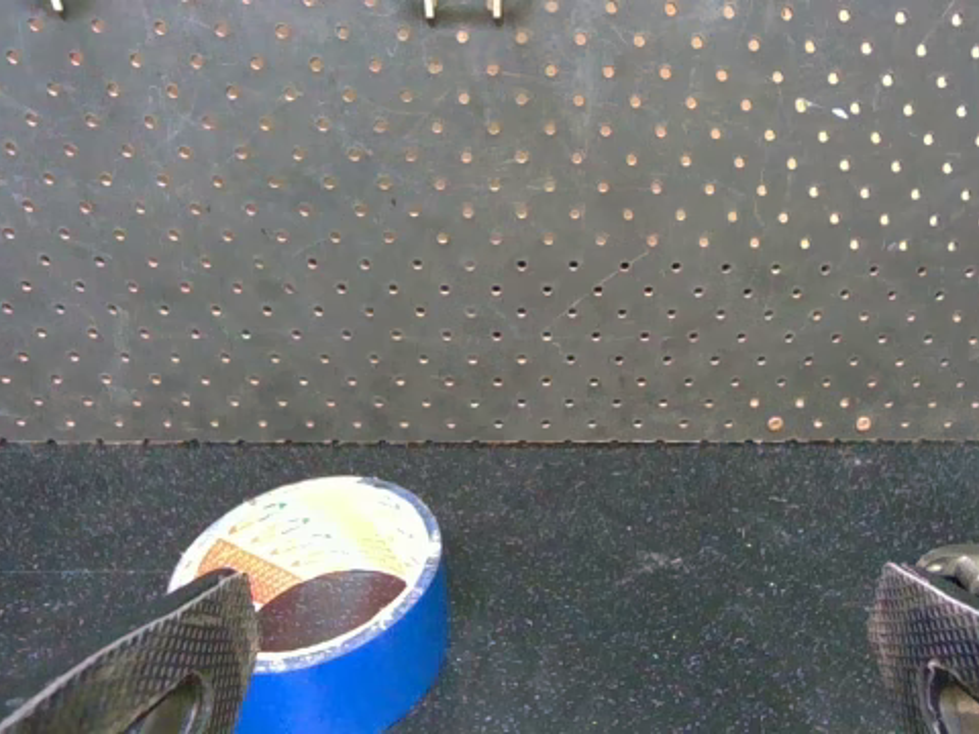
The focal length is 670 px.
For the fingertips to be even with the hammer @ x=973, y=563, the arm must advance 143 mm.
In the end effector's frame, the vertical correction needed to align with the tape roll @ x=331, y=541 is 123 mm down.
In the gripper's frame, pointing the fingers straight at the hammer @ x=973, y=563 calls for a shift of 173 mm to the right and 134 mm down.
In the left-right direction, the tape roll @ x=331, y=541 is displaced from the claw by 102 mm to the left.
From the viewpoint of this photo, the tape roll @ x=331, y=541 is 282 mm away.
